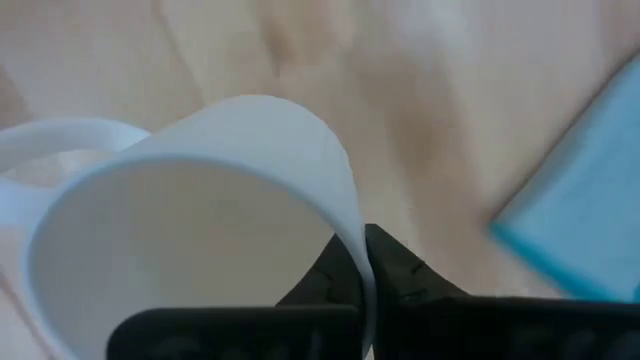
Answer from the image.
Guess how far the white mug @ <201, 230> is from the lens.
132 mm
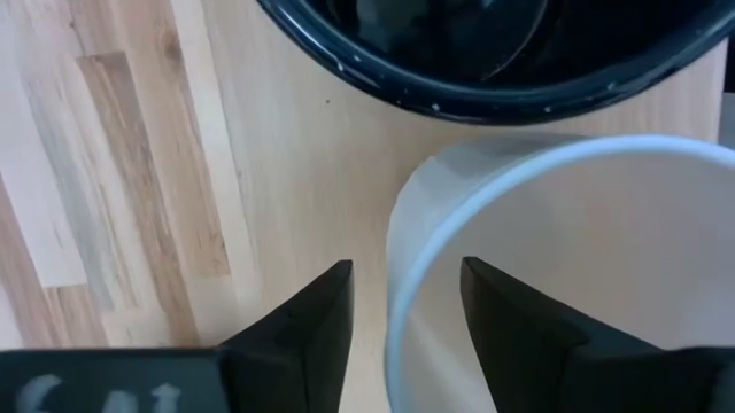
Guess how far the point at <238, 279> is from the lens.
328 mm
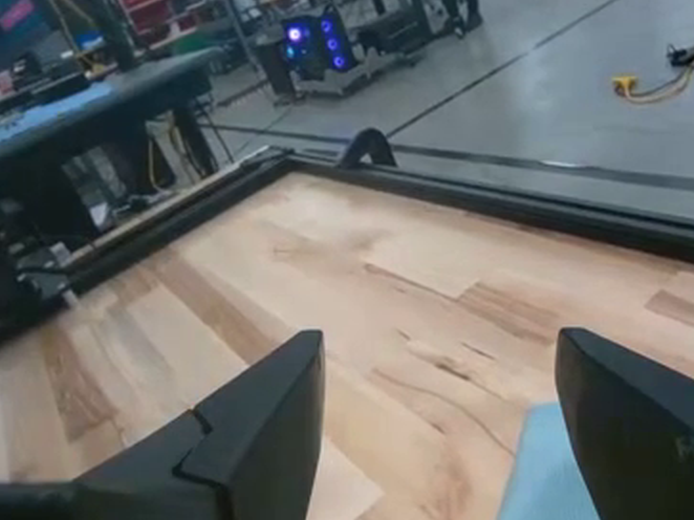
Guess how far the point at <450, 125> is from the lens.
3474 mm
